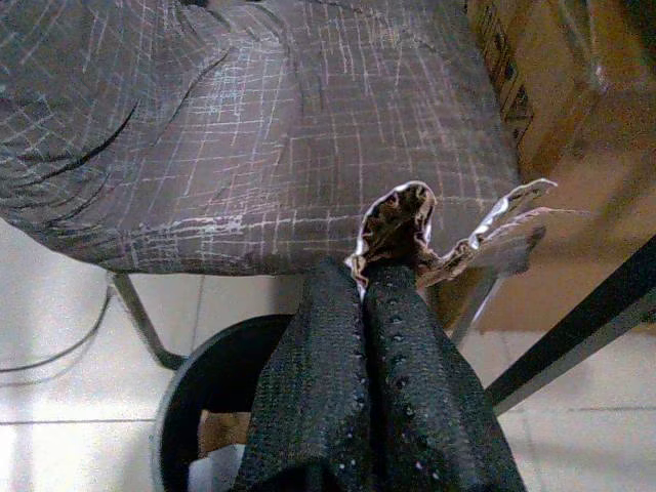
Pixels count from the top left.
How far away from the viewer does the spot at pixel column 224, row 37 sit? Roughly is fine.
about 498 millimeters

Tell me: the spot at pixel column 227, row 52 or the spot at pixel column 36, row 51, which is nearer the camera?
the spot at pixel column 36, row 51

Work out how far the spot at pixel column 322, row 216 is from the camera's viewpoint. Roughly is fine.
about 344 millimeters

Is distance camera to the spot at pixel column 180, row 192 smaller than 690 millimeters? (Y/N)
Y

